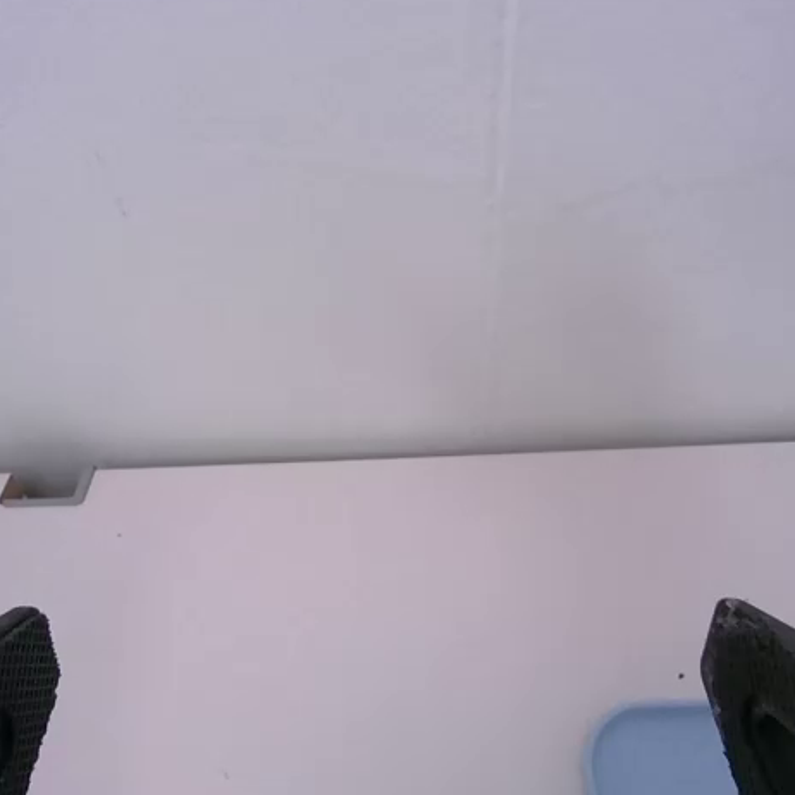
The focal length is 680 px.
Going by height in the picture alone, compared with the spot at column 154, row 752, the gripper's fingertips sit higher.
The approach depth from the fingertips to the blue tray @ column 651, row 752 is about 15.5 centimeters.
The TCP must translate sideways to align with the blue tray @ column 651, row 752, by 13.9 centimeters to the right.
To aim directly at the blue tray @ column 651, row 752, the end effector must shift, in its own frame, down.
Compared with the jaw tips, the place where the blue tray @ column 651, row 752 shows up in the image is lower.
